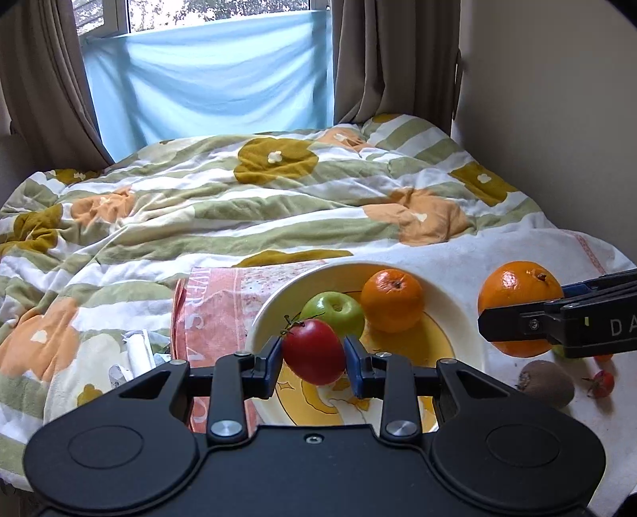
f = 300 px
Question: The arm sets a ruler down so it separates the red tomato near (x=313, y=350) from the kiwi. Which side of the ruler is the red tomato near (x=313, y=350) on in the image, left or right?
Answer: Left.

Question: Would the red tomato near (x=313, y=350) need a longer hook than the green apple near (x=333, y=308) to pull it in to the camera?
Answer: No.

Question: Would a stick that only spans the distance from the camera to the red tomato near (x=313, y=350) be long enough to touch the green apple from the camera?
Answer: No.

Question: To have a horizontal scan of the image reach the red tomato near (x=313, y=350) only after the kiwi, should it begin at the right or left edge?
Answer: Right.

